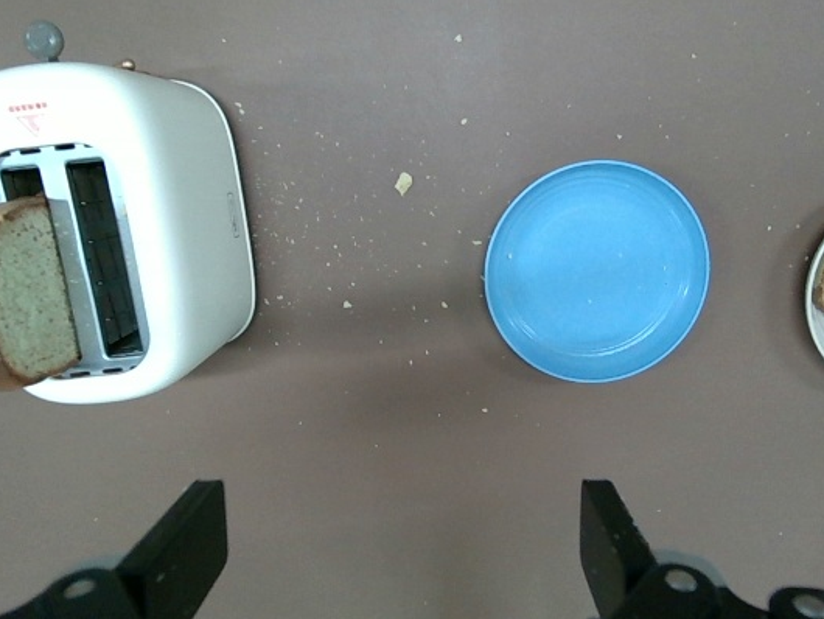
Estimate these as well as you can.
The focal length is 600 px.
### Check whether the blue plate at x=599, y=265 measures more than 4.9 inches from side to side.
Yes.

